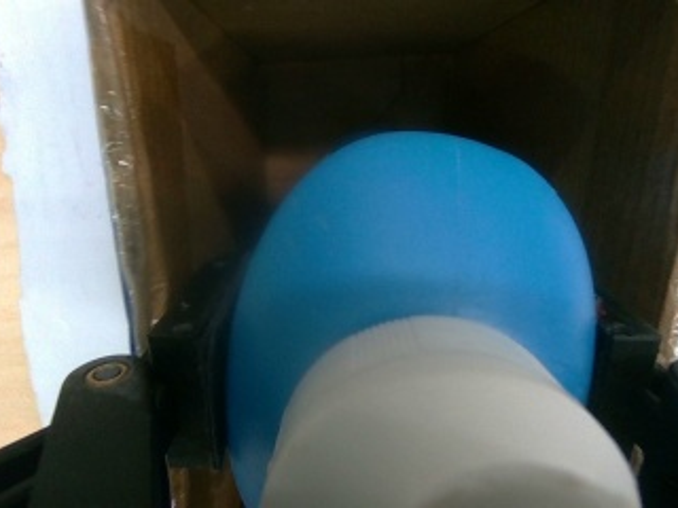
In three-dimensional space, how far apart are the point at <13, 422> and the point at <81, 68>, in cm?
roughly 22.1 cm
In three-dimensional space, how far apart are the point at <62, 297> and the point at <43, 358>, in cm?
roughly 4.2 cm
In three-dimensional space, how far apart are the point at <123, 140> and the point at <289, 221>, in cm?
roughly 2.9 cm
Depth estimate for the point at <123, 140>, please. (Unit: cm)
roughly 7.3 cm
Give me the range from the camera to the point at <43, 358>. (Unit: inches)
roughly 10.5 in
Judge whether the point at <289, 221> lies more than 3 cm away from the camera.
yes
